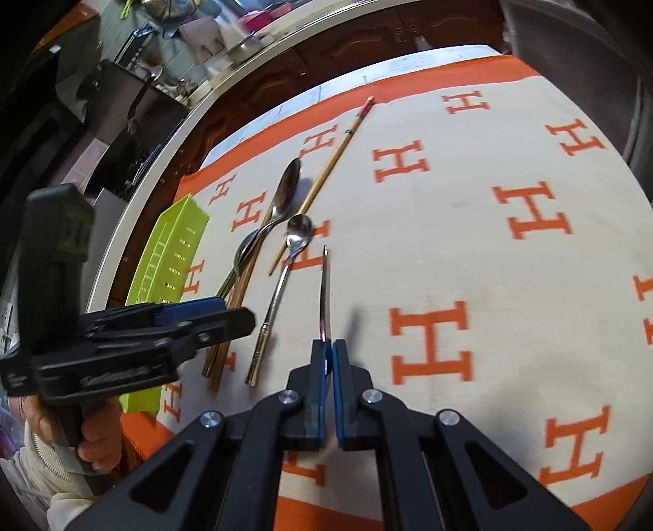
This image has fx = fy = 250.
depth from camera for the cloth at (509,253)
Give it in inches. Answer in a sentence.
The cloth at (509,253) sits 4.7 in from the camera.
